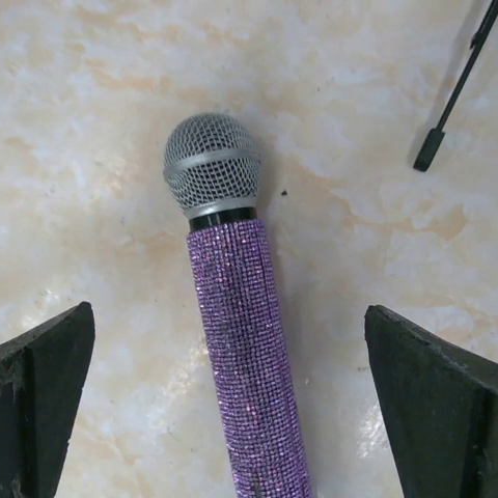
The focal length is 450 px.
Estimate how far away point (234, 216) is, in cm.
21.9
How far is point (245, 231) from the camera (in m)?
0.216
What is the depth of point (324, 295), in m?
0.247
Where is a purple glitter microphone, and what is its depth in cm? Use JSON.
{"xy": [212, 156], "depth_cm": 21.0}
